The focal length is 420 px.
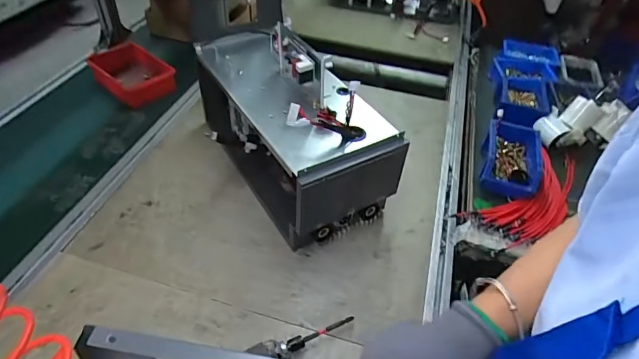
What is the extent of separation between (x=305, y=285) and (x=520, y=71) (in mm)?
833

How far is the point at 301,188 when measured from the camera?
594mm

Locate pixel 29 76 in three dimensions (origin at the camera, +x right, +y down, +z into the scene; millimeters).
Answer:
(-852, -302, 1229)

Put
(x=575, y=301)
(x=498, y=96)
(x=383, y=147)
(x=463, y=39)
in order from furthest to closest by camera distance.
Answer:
(x=463, y=39) > (x=498, y=96) > (x=383, y=147) > (x=575, y=301)

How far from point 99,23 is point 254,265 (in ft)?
3.023

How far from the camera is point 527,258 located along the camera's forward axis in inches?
15.81

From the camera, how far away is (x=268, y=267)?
70.4 centimetres

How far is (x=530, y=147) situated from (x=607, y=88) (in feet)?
1.427

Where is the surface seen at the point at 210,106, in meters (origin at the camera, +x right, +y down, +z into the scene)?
(-0.239, -0.161, 0.920)

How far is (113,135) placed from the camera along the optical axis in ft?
3.040

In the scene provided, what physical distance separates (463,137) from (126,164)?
0.767 metres

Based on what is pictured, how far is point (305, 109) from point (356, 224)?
0.758 ft

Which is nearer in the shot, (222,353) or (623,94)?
(222,353)

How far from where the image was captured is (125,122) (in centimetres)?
95.5

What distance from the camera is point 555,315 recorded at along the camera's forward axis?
0.965 feet

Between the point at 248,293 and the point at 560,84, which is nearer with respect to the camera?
the point at 248,293

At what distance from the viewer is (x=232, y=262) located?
0.702m

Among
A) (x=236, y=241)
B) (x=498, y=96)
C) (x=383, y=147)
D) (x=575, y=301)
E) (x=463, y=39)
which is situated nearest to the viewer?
(x=575, y=301)

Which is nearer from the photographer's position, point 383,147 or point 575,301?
point 575,301

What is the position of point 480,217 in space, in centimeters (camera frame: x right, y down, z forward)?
(29.2, 6.9, 75.9)

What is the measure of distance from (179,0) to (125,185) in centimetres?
56.6

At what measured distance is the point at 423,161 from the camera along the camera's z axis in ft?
3.239

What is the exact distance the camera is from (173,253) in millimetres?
704
